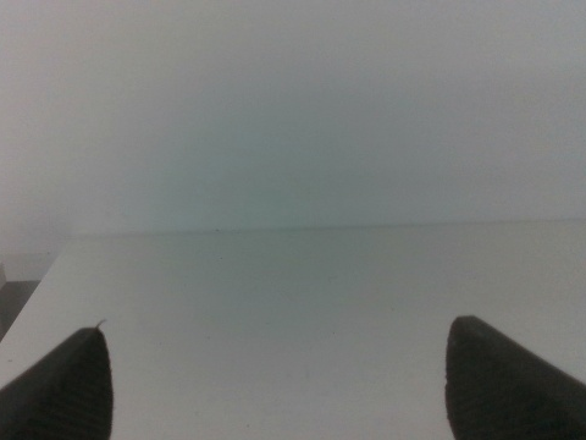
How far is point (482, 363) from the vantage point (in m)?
0.103

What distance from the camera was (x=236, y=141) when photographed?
0.613m

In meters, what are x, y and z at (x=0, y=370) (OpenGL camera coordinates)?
(-0.229, -0.118, -0.424)

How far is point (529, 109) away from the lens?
0.619 metres

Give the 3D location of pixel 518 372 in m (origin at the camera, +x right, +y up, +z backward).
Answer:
(0.037, -0.025, -0.092)

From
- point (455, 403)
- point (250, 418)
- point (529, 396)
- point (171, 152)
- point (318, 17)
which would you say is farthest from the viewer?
point (171, 152)

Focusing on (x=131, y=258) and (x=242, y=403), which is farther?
(x=131, y=258)

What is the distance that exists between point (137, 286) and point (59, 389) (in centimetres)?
46.6

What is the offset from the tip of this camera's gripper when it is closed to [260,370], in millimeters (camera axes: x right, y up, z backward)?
(-23, -86, -303)

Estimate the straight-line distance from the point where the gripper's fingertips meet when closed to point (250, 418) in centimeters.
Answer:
28.0

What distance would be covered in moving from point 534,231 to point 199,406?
438mm

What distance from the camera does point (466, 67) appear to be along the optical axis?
0.596 metres

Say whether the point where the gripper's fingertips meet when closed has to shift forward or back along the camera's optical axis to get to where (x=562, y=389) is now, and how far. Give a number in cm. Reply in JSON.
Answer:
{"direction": "back", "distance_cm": 3.2}

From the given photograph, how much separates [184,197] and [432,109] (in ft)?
0.965

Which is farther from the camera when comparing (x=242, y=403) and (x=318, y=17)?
(x=318, y=17)

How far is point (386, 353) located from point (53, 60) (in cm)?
44.0

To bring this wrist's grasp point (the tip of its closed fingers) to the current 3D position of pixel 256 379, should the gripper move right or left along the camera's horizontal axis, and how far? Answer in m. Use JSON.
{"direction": "left", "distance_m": 0.025}

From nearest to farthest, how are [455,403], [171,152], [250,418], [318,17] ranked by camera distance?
[455,403] < [250,418] < [318,17] < [171,152]

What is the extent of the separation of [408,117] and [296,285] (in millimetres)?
228

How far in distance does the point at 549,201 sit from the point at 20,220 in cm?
62.1

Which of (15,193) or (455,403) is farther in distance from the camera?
(15,193)

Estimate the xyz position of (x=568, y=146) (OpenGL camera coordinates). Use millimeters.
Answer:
(308, 83, -638)

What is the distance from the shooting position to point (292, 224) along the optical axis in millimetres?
659

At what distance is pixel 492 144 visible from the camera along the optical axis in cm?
63.3

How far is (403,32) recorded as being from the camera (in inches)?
22.76

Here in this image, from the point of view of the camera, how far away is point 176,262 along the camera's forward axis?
58.9 centimetres

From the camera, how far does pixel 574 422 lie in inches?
3.07
